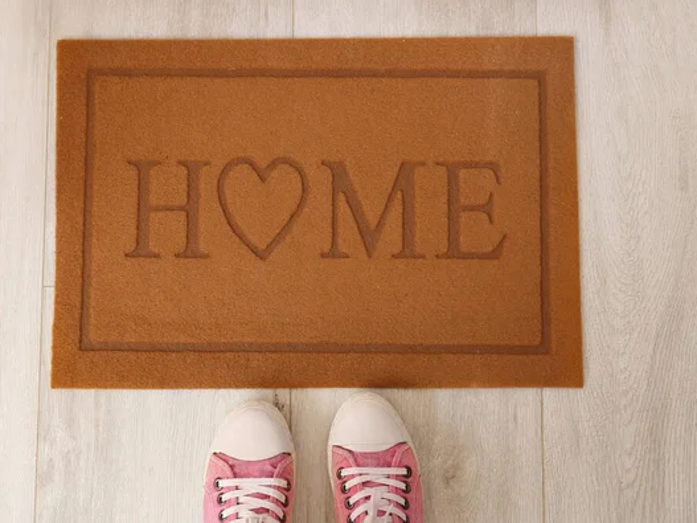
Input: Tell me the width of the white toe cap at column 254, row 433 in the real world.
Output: 8.5 cm
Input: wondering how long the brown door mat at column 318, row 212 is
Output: 60.3 cm
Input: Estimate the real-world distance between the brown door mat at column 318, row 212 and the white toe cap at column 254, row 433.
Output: 26.4 cm
